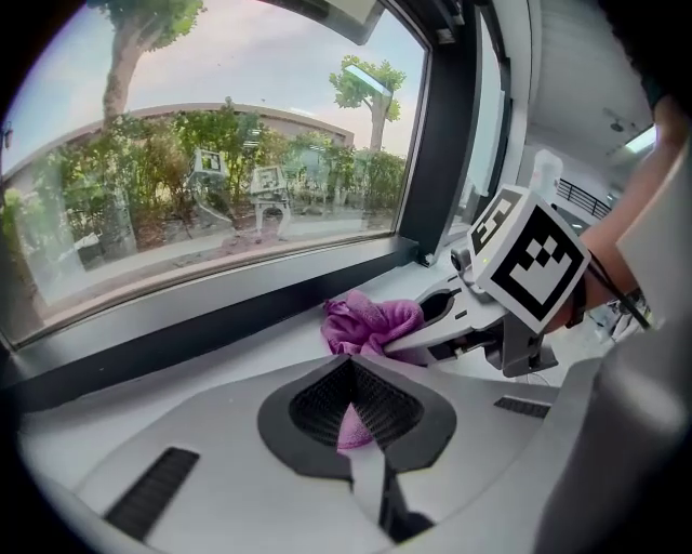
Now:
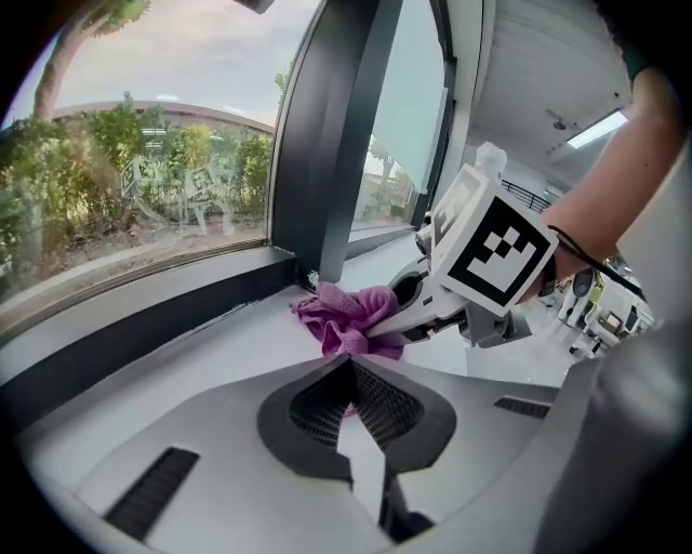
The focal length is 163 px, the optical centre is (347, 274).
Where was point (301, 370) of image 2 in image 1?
on the gripper
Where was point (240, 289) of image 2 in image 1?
[398, 256]
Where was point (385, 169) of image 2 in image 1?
hidden
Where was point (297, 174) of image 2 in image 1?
[425, 196]
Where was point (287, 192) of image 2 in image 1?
[416, 204]
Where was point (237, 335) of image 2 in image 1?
[400, 279]
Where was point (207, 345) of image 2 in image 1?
[389, 281]
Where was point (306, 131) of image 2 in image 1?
[433, 171]
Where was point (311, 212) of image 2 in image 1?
[433, 219]
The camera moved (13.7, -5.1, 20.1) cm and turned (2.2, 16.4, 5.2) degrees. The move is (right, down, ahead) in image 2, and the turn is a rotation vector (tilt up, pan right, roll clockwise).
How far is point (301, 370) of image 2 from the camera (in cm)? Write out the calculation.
In image 1: it moves with the camera, so can't triangulate
Estimated depth: about 7.8 cm
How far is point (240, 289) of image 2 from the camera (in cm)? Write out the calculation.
In image 1: (398, 256)
Lens distortion: too large to triangulate
Estimated depth: about 17.9 cm
